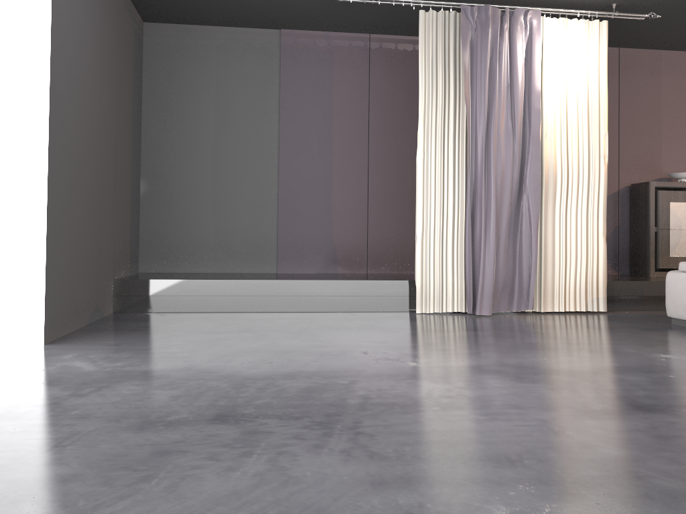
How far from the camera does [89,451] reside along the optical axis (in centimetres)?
187

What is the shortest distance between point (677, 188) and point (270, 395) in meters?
6.01

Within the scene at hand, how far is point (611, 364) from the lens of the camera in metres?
3.31

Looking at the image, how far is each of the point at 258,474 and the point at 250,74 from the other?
5437 mm

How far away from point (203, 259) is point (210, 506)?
5082 mm

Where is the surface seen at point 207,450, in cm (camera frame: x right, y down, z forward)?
(-43, 71, 190)

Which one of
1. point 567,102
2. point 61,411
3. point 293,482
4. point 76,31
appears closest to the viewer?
point 293,482

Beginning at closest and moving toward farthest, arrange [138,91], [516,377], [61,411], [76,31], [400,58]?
[61,411] < [516,377] < [76,31] < [138,91] < [400,58]

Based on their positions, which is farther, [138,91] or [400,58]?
[400,58]

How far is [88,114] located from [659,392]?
4.16 meters

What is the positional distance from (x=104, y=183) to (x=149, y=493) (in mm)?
3894

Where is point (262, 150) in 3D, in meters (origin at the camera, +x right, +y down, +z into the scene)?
(-0.89, -0.85, 6.53)

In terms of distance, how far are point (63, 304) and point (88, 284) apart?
0.55m

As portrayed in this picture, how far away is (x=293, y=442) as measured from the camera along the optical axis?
198cm

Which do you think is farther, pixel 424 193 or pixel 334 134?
pixel 334 134

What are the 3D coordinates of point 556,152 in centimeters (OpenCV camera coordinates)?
(205, -72, 571)

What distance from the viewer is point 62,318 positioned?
4019 mm

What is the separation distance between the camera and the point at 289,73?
656 cm

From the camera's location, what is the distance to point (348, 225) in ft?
21.7

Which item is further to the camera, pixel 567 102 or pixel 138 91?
pixel 138 91

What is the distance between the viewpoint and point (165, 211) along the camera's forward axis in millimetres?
6389

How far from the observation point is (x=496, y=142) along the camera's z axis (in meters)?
5.46

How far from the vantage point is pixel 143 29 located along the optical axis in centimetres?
638
